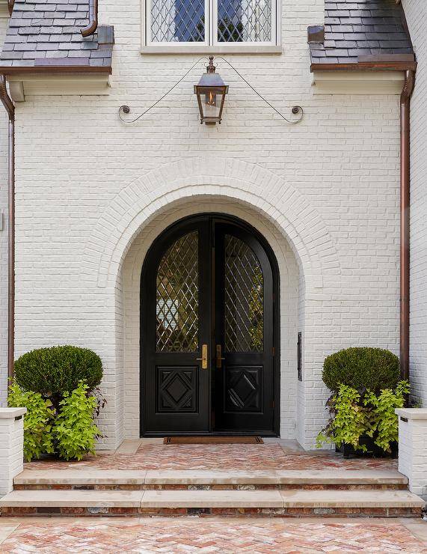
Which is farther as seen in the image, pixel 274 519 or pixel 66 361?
pixel 66 361

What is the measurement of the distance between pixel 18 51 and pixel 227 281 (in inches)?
147

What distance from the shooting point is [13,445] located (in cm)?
688

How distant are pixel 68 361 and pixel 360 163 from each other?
3.95m

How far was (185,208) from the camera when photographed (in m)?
9.34

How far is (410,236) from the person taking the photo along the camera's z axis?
830cm

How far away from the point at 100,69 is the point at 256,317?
358 cm

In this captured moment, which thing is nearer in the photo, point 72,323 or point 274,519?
point 274,519

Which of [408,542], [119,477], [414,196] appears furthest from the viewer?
[414,196]

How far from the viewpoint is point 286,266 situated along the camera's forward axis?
30.4ft

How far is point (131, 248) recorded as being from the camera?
923 centimetres

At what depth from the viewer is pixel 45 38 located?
8.43 m

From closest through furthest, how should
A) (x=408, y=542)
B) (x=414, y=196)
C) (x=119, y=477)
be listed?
1. (x=408, y=542)
2. (x=119, y=477)
3. (x=414, y=196)

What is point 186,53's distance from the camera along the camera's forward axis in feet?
28.0

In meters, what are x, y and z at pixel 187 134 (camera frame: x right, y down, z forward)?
(-0.30, -1.64, 8.48)

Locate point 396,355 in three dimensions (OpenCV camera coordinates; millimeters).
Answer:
(2041, 879, 8188)

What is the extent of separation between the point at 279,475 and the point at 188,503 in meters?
0.98

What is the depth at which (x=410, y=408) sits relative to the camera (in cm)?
739

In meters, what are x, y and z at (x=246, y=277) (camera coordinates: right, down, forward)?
(0.43, 0.00, 9.51)

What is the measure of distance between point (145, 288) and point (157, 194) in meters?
1.44

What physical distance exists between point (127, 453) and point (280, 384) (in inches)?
85.7

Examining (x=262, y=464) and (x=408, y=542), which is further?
(x=262, y=464)

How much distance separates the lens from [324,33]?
8.41m
